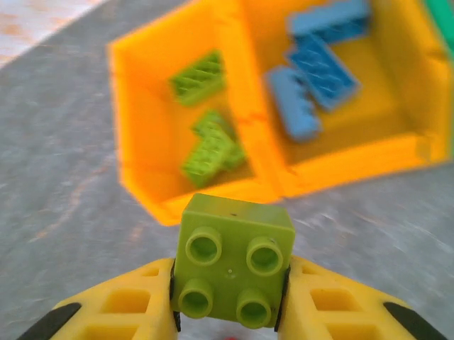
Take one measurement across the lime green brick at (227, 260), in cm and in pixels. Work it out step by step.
Actual span ≈ 3.3 cm
Endpoints: (177, 251), (288, 271)
Span in the image = √((288 - 177)² + (271 - 251)²) = 113 px
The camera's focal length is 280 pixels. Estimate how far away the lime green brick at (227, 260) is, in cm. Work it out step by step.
Distance = focal length × actual span / span in the image = 280 × 3.3 / 113 = 8.2 cm
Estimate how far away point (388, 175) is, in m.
0.23
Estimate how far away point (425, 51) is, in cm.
16.4
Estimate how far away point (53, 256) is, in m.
0.36
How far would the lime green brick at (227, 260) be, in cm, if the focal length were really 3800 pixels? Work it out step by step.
Distance = focal length × actual span / span in the image = 3800 × 3.3 / 113 = 111.0 cm
